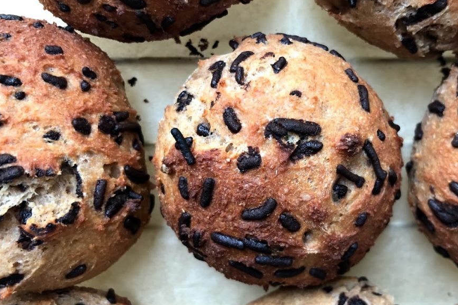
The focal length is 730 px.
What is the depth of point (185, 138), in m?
0.184
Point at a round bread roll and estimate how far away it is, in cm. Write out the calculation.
Pixel: (278, 162)
Opposite edges: (234, 42), (319, 282)
Size in pixels = sqrt((319 - 234)**2 + (282 - 42)**2) = 255 px
Real size ~ 6.4 cm
Depth = focal length * real size / size in pixels = 730 * 6.4 / 255 = 18.3 cm
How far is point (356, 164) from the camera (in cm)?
18.6
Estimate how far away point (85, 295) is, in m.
0.209
